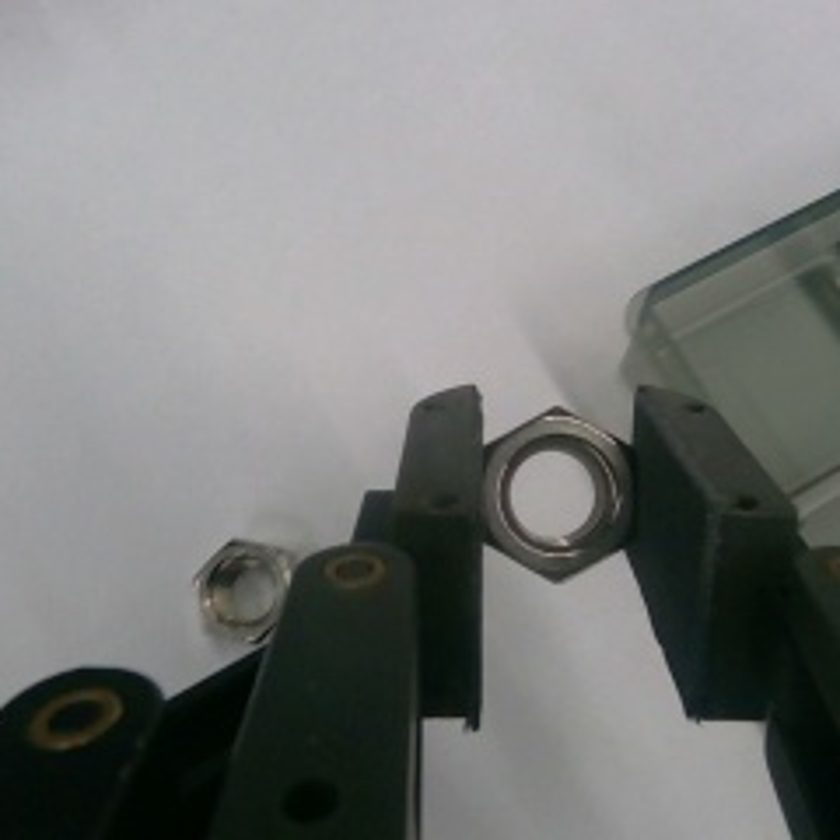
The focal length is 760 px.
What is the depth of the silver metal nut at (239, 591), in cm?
16.7
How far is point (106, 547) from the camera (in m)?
0.173
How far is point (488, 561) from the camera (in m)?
0.171
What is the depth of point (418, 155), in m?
0.199
